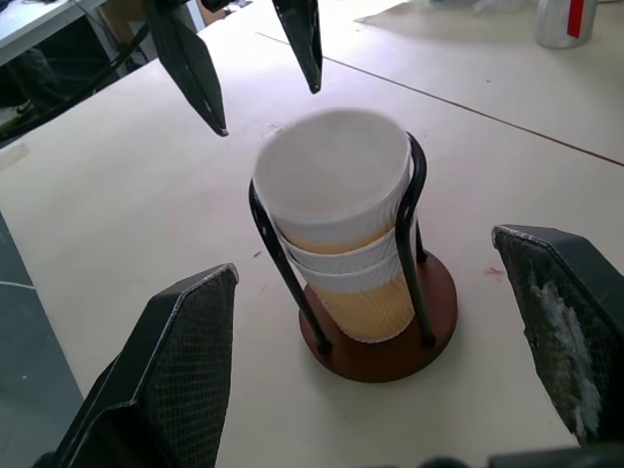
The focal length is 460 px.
Give the range difference of the spot at (459, 359) relative to the spot at (340, 271). Answer in centimetres. Answer in JSON.
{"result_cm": 6.4}
How much depth separates the spot at (298, 295) from the spot at (84, 304), in centimetres? Answer in JSON.
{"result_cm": 14.4}
Which has the lower depth value, the spot at (600, 13) or the spot at (429, 338)? Answer in JSON.
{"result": "spot at (429, 338)"}
Along the viewing direction, how far away is the spot at (381, 353), in centimetres? Answer in JSON.
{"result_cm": 26.8}
Distance from the spot at (429, 338) to the spot at (340, 271), in centimetres? Answer in JSON.
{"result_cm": 9.2}
